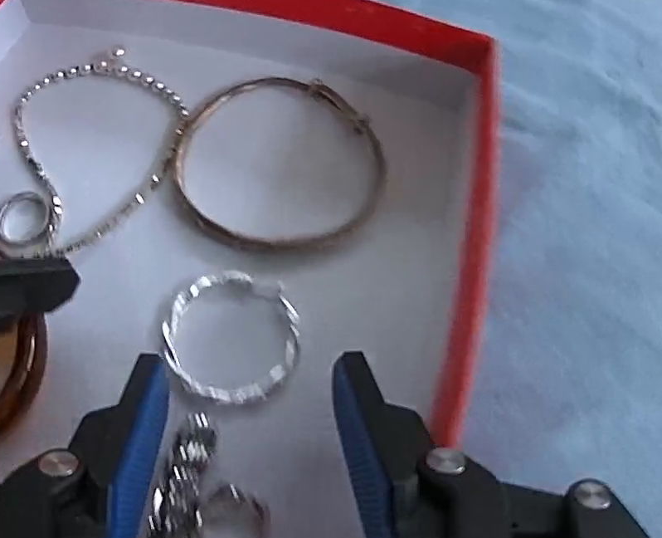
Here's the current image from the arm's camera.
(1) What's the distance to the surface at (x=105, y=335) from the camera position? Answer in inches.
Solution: 5
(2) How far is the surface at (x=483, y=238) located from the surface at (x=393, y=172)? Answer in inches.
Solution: 2
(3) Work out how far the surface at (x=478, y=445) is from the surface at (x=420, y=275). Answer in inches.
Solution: 2
